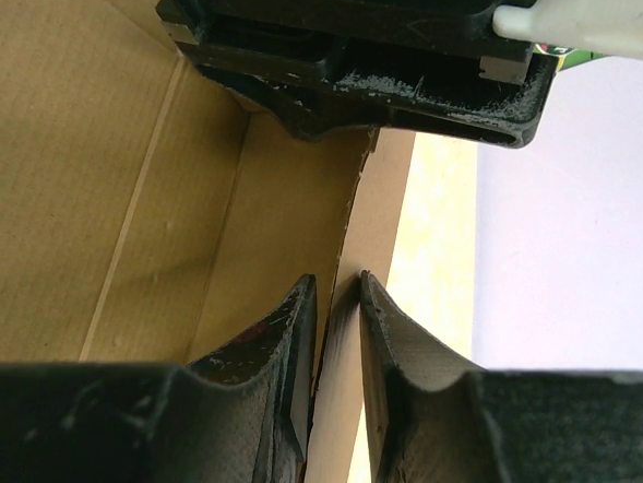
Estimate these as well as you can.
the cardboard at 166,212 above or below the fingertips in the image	Above
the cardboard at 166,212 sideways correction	Left by 2.9 in
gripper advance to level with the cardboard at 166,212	1.6 in
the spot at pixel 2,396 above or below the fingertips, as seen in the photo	Below
